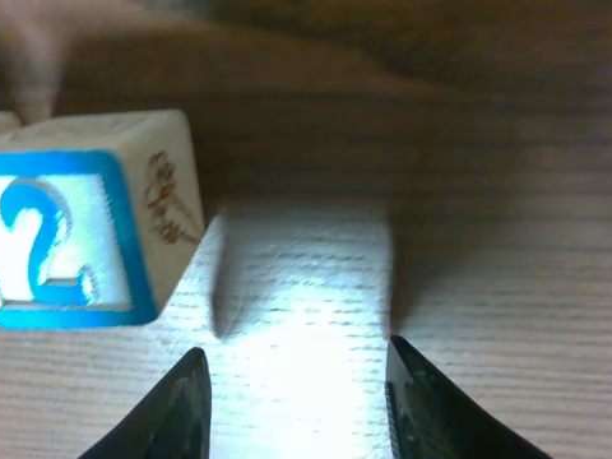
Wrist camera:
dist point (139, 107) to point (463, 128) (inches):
2.5
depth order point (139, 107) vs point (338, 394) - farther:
point (338, 394)
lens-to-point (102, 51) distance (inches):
3.0
